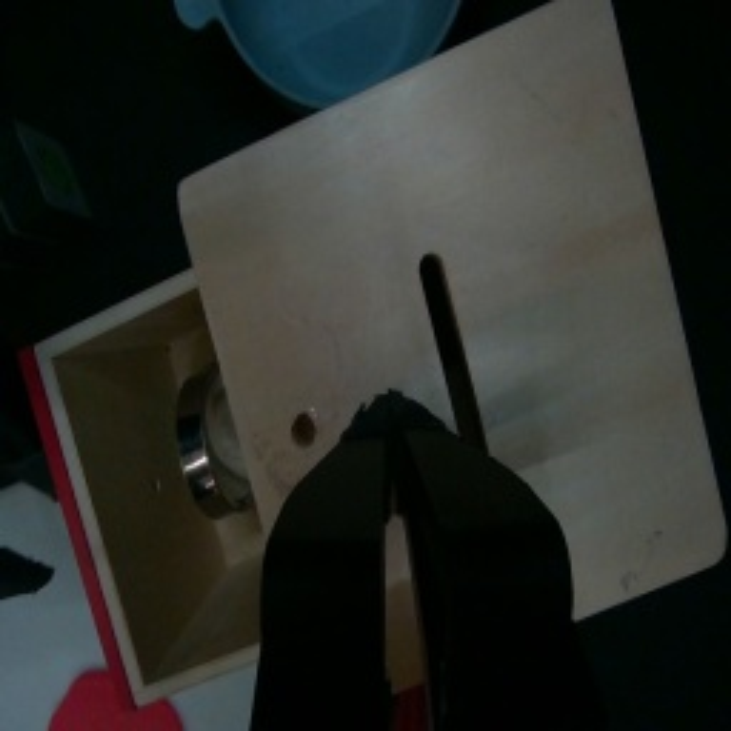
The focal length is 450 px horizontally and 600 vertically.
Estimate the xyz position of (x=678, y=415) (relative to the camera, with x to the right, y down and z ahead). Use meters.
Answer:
(0.102, 0.012, 0.144)

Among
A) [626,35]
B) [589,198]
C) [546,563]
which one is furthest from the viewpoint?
[626,35]

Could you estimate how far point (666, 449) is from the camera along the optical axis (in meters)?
0.145

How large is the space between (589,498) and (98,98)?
301 mm

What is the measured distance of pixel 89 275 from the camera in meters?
0.266

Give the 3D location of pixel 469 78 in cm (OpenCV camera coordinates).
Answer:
(3.3, -6.8, 14.1)

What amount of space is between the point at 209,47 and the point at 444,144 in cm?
18.5

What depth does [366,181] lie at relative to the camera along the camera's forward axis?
14.4 centimetres

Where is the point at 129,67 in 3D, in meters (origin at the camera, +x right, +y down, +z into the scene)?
(-0.139, -0.132, 0.261)

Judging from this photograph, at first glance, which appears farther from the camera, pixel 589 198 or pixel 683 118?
pixel 683 118

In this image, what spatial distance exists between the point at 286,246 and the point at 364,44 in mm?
158

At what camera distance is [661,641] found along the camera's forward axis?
0.268 meters

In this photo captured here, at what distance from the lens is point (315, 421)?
0.148 metres

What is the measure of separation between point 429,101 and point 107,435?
165mm

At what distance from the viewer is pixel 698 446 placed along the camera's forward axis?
14.5cm

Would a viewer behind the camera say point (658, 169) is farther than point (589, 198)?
Yes

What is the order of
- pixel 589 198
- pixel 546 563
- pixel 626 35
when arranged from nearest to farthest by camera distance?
pixel 546 563, pixel 589 198, pixel 626 35

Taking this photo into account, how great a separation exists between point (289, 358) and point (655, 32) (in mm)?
258

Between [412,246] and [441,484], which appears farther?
[412,246]

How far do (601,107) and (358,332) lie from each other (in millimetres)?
94

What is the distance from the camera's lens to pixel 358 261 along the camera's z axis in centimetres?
14.5

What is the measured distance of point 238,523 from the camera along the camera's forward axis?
0.841ft

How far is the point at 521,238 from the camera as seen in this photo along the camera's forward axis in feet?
0.469
